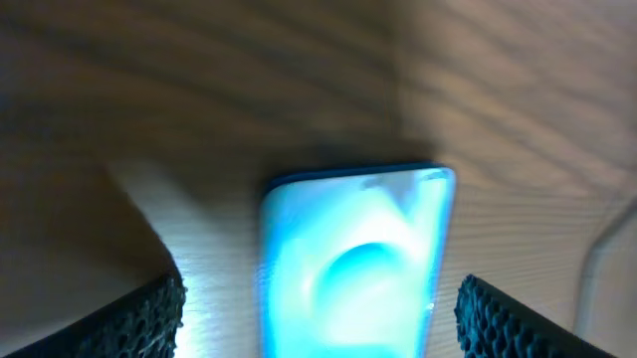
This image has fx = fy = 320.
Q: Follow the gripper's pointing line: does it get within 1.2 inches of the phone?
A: Yes.
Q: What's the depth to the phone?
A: 4.3 inches.
